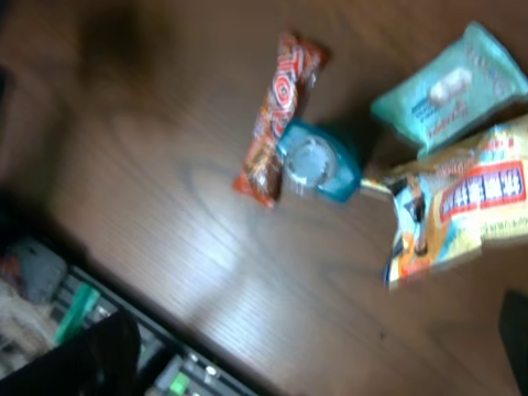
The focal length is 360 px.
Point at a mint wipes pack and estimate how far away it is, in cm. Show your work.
Pixel: (454, 85)
Edges: (403, 138), (509, 52)
Size in pixels = sqrt((509 - 403)**2 + (138 - 52)**2) = 136 px
Actual size ~ 12.6 cm
Depth = focal length * actual size / size in pixels = 360 * 12.6 / 136 = 33.4 cm
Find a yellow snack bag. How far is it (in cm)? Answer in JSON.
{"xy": [496, 198], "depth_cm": 33.0}
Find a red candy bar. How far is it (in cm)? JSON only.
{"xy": [277, 116], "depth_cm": 36.8}
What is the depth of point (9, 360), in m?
0.415
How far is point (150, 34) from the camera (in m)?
0.393
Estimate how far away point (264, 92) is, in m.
0.385
